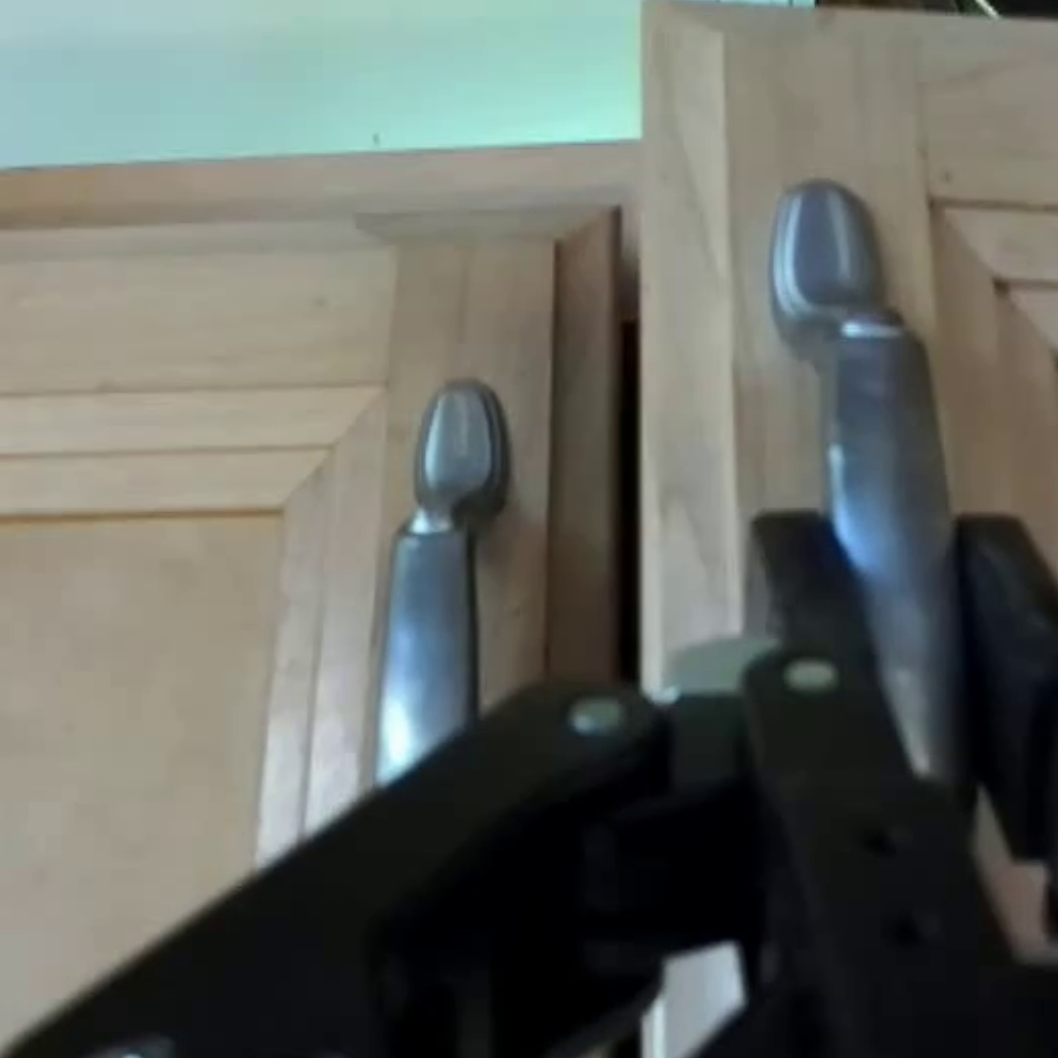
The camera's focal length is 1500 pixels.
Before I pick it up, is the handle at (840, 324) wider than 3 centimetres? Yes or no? No
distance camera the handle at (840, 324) ~18.6 centimetres
